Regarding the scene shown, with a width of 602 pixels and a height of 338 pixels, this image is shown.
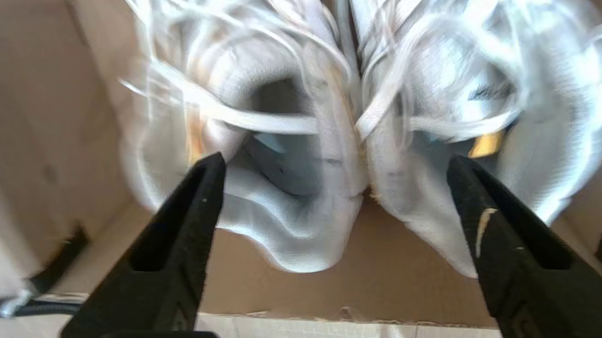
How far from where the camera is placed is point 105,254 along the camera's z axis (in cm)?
23.6

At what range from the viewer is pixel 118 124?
0.281 metres

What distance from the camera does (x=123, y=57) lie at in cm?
26.0

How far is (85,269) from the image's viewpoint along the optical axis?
22.3 centimetres

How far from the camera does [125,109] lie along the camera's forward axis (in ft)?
0.916
